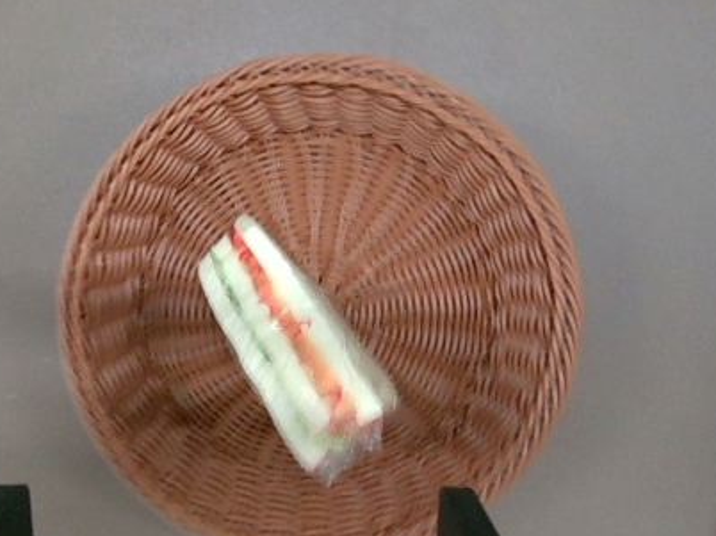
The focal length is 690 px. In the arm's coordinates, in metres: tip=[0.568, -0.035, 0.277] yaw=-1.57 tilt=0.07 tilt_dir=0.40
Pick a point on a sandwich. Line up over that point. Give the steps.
Sandwich: pixel (291, 342)
Going straight down, the gripper lands at: (276, 342)
Error right in the image ~ 0.007 m
Error up in the image ~ 0.000 m
Image right, in the arm's axes = (cos(yaw), sin(yaw)) = (cos(-1.57), sin(-1.57)) = (0.001, -1.000)
Image up, in the arm's axes = (-sin(yaw), cos(yaw)) = (1.000, 0.001)
Move = error right * image right + error up * image up = 0.007 * (0.001, -1.000) + 0.000 * (1.000, 0.001) = (0.000, -0.007) m
Target = tip + move = (0.568, -0.035) + (0.000, -0.007) = (0.568, -0.042) m
Distance to move = sqrt(0.000**2 + (-0.007)**2) = 0.007 m
Lined up to begin with (within 0.02 m)? 0.007 < 0.02, so yes
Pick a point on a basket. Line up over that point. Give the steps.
Basket: pixel (465, 194)
Going straight down, the gripper lands at: (276, 342)
Error right in the image ~ 0.111 m
Error up in the image ~ 0.075 m
Image right, in the arm's axes = (cos(yaw), sin(yaw)) = (cos(-1.57), sin(-1.57)) = (0.001, -1.000)
Image up, in the arm's axes = (-sin(yaw), cos(yaw)) = (1.000, 0.001)
Move = error right * image right + error up * image up = 0.111 * (0.001, -1.000) + 0.075 * (1.000, 0.001) = (0.075, -0.111) m
Target = tip + move = (0.568, -0.035) + (0.075, -0.111) = (0.643, -0.146) m
Distance to move = sqrt(0.075**2 + (-0.111)**2) = 0.134 m
Lined up to begin with (within 0.02 m)? 0.134 >= 0.02, so no
